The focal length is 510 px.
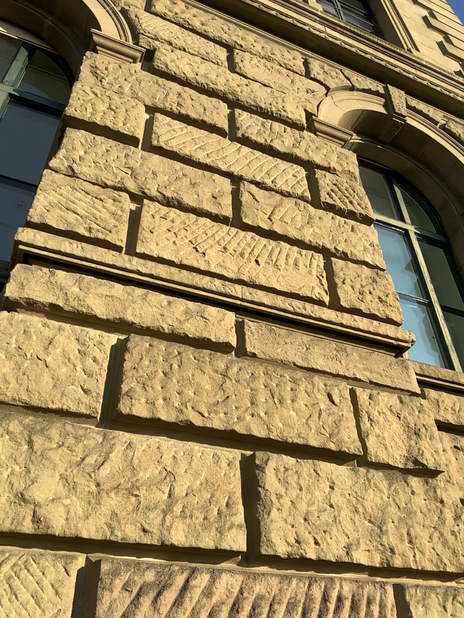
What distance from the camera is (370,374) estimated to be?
3.02 meters

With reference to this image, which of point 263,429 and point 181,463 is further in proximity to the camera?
point 263,429

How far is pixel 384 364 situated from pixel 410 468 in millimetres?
667

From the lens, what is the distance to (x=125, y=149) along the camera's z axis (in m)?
3.38

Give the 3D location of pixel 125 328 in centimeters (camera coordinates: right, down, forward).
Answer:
(-52, 13, 253)

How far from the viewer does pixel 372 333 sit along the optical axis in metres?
3.20

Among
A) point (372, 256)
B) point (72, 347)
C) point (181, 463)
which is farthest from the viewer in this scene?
point (372, 256)

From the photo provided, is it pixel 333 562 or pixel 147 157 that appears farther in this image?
pixel 147 157

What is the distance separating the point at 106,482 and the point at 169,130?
2.58 m

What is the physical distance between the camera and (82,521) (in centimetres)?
188

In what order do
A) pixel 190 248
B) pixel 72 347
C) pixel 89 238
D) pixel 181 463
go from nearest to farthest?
pixel 181 463, pixel 72 347, pixel 89 238, pixel 190 248

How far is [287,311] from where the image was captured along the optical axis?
120 inches

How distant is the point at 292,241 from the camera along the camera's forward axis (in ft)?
11.3

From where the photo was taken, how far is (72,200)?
2.86 metres

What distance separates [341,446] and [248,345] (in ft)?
2.33

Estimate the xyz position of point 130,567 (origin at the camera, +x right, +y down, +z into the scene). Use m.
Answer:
(-0.36, 0.94, 1.84)

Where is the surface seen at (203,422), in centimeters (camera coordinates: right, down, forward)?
(-13, 55, 235)

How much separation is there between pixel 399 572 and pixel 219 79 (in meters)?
3.92

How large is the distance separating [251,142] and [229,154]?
1.04 feet

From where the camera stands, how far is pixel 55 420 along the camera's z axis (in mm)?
2082

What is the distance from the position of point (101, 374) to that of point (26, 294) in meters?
0.53

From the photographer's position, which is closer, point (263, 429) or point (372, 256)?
point (263, 429)

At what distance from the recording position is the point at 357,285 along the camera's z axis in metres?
3.43
